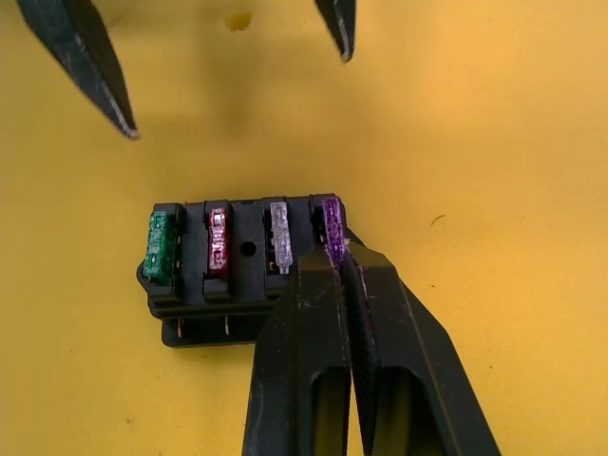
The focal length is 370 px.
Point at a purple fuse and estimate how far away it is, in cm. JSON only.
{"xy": [332, 206], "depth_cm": 11.3}
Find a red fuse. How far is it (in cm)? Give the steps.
Location: (218, 233)
Edges: (218, 208), (218, 276)
Apparent size = 276 - 208 = 68 px
True size ~ 2.3 cm
Distance from the camera = focal length * true size / apparent size = 370 * 2.3 / 68 = 12.5 cm
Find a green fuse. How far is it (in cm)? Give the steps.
Location: (159, 261)
Edges: (156, 279), (165, 212)
Apparent size = sqrt((165 - 156)**2 + (279 - 212)**2) = 68 px
True size ~ 2.2 cm
Distance from the camera = focal length * true size / apparent size = 370 * 2.2 / 68 = 12.0 cm
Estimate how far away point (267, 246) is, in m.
0.122
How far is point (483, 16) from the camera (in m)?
0.182
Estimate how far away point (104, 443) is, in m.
0.114
